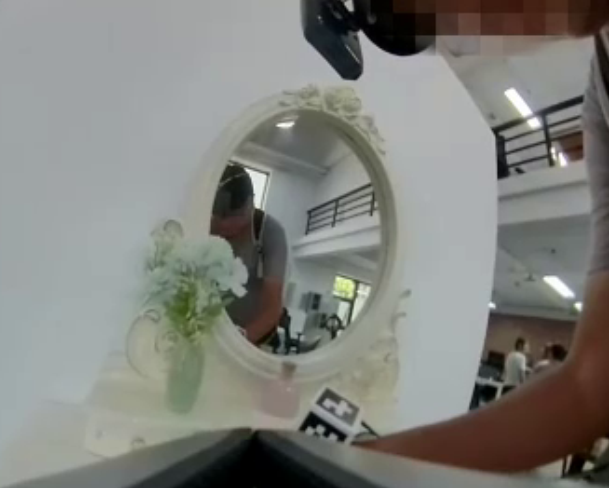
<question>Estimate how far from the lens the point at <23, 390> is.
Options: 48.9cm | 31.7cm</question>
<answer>31.7cm</answer>
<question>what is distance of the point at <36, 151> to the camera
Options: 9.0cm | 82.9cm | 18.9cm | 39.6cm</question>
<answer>39.6cm</answer>
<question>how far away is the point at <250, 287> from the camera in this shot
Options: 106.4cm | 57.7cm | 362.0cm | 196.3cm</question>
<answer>57.7cm</answer>
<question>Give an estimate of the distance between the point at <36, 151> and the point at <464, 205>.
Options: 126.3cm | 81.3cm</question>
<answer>126.3cm</answer>
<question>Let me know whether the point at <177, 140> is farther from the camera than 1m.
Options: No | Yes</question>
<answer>No</answer>
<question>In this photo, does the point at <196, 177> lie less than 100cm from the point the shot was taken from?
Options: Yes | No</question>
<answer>Yes</answer>
